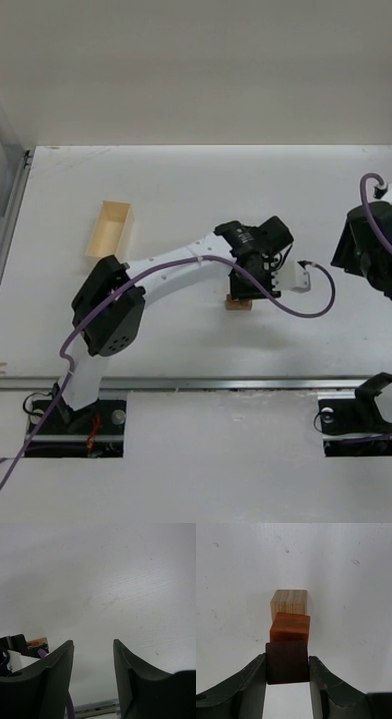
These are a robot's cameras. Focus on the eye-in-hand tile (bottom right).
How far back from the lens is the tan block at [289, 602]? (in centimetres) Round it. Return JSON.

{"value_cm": 17}

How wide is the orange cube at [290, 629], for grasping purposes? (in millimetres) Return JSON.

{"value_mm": 29}

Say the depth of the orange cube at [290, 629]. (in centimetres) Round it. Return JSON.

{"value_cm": 15}

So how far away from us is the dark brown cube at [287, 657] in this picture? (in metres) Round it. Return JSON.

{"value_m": 0.15}

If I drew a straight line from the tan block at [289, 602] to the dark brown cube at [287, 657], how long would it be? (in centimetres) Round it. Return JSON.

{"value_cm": 5}

